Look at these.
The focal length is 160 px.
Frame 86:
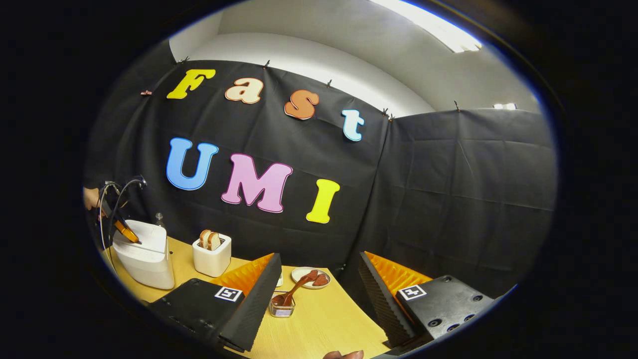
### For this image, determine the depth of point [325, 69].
46 inches

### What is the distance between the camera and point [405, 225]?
35 inches

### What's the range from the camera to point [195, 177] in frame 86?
27 inches

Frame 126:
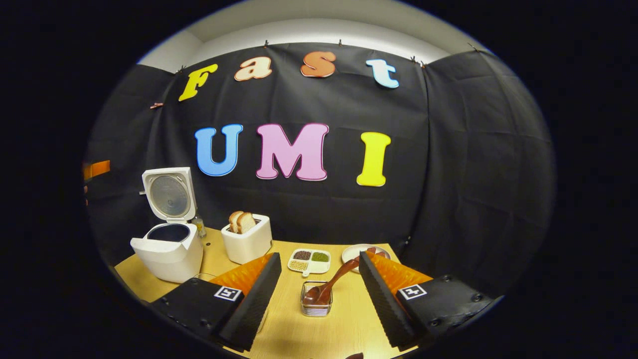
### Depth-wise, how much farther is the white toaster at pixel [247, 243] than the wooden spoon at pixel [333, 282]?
6 inches

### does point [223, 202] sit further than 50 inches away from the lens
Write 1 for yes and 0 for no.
0

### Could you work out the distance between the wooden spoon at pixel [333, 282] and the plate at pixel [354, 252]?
13 inches

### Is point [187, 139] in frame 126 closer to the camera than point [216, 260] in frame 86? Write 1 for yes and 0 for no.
0

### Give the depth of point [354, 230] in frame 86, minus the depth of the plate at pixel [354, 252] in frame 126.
20 inches

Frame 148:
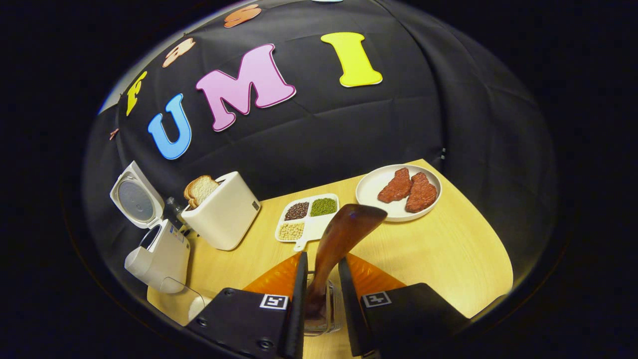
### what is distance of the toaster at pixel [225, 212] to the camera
14 inches

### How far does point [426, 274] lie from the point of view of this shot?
6 inches

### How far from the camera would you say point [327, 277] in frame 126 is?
18 inches

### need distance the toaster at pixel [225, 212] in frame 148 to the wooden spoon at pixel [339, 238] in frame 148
15 inches

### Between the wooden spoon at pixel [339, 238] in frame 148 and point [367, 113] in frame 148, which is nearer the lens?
the wooden spoon at pixel [339, 238] in frame 148

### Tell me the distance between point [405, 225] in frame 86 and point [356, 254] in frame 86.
17 inches

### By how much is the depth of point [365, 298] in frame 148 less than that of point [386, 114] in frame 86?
50 inches

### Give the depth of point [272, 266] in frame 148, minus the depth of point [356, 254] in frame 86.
-31 inches

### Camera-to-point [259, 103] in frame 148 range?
19 inches

